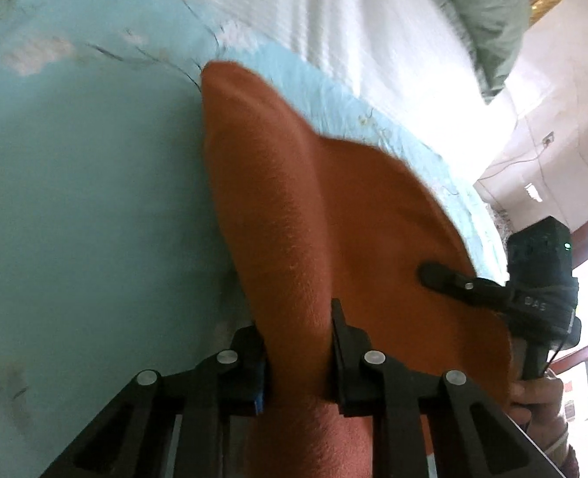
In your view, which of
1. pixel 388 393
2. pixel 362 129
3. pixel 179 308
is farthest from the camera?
pixel 362 129

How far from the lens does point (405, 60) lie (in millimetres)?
371

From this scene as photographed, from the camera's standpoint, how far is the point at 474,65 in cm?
40.6

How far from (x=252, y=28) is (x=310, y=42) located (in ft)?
0.295

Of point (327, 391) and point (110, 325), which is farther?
point (110, 325)

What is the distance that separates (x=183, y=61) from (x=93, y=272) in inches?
8.43

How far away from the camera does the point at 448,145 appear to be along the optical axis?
577mm

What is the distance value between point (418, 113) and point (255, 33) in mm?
365

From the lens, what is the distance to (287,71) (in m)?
0.311

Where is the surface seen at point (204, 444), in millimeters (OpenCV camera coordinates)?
(-21, 47, 47)

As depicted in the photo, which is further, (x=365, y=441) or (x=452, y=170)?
(x=452, y=170)

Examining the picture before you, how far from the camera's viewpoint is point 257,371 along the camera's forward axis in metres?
0.076

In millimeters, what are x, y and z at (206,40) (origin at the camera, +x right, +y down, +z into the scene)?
(-102, -227, 236)

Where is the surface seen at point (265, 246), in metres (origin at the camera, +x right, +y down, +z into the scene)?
(-0.011, 0.003, 0.103)

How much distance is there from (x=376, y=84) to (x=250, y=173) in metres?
0.414

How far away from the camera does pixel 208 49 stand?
23.4 centimetres

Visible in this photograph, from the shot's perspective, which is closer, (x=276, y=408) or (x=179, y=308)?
(x=276, y=408)

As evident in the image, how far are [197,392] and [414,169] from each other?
1.438 ft

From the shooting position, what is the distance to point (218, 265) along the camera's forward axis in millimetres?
170

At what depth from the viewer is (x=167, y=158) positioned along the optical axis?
0.570 ft

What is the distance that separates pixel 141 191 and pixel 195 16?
25.4cm

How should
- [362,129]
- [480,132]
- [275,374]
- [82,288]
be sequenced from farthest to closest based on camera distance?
1. [480,132]
2. [362,129]
3. [82,288]
4. [275,374]

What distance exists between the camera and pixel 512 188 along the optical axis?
122.4cm
